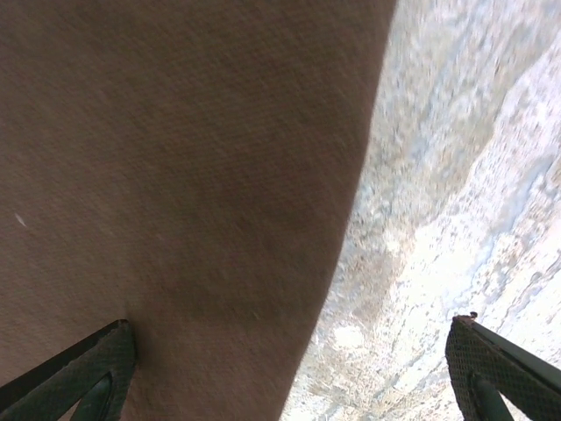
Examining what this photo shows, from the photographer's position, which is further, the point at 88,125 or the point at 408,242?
the point at 408,242

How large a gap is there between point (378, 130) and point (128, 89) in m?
0.074

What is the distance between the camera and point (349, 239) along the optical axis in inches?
4.55

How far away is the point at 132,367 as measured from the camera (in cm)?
9.5

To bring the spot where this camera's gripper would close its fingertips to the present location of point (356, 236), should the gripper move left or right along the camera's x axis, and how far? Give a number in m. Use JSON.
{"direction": "right", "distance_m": 0.022}

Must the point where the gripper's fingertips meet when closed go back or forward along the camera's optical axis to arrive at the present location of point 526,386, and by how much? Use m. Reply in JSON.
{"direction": "back", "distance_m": 0.031}

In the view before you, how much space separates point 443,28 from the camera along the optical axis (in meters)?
0.101

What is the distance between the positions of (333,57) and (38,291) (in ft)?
0.361

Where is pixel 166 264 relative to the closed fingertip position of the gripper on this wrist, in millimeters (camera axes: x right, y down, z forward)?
(-38, -19, 9)

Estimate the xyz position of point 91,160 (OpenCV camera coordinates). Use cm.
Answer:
(-5.5, -1.5, 9.8)

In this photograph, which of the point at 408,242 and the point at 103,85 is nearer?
the point at 103,85

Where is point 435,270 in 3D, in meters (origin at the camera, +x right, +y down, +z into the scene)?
(0.053, 0.021, 0.121)

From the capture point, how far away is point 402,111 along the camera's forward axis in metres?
0.106

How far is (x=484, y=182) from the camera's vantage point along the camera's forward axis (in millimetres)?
114

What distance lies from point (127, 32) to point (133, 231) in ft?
0.180

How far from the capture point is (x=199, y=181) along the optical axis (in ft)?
0.328

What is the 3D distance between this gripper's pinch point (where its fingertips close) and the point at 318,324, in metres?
0.030

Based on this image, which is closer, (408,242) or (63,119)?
(63,119)

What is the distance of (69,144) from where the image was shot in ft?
0.317

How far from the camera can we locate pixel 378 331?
0.125 metres

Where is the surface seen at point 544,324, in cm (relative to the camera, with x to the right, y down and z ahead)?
(10.0, 4.3, 13.1)

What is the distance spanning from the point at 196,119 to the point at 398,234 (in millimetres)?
74

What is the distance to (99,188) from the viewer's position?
0.326 feet

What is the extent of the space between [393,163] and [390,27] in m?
0.040

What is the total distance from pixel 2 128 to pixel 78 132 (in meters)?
0.020
